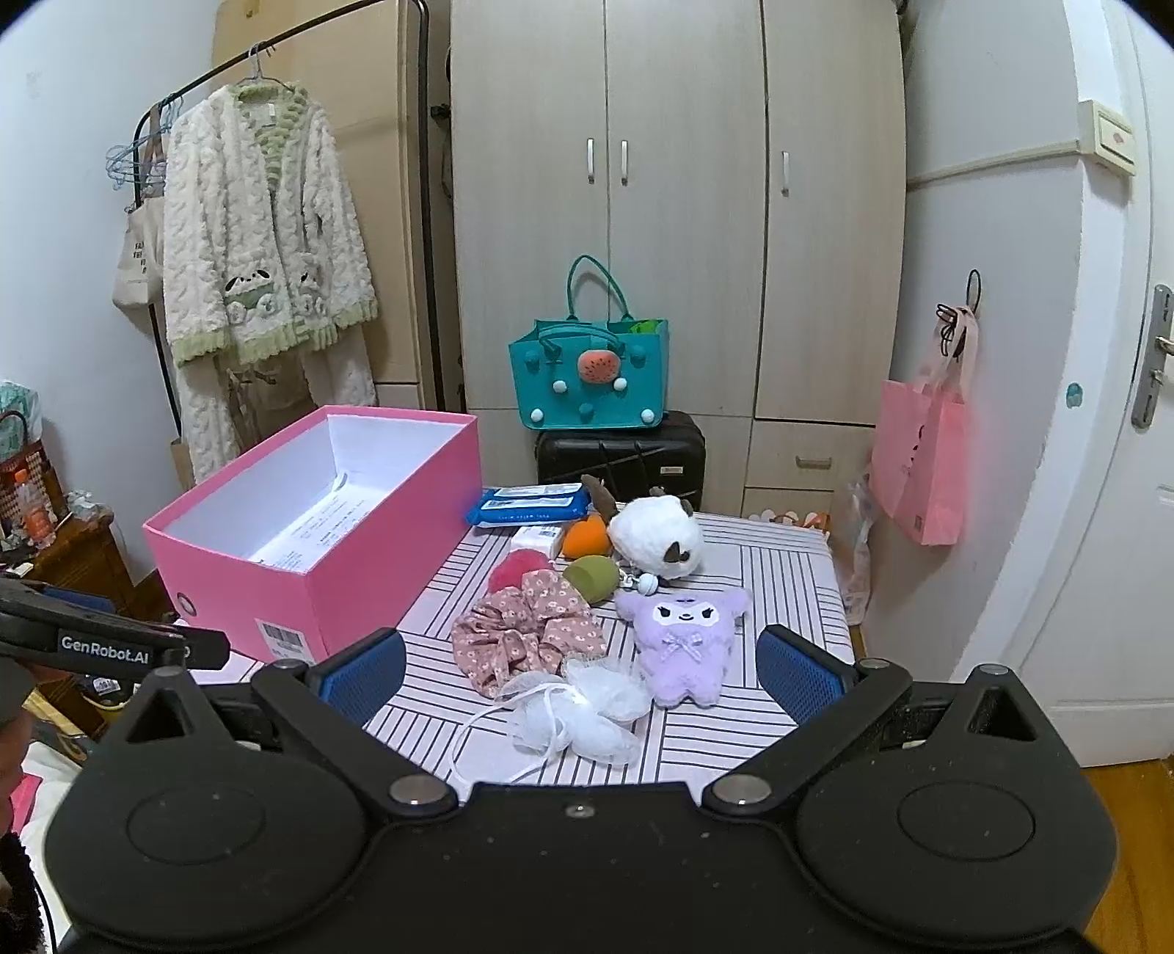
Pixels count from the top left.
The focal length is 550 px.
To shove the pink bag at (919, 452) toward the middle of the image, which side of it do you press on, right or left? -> Right.
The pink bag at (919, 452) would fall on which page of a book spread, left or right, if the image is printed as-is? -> Right.
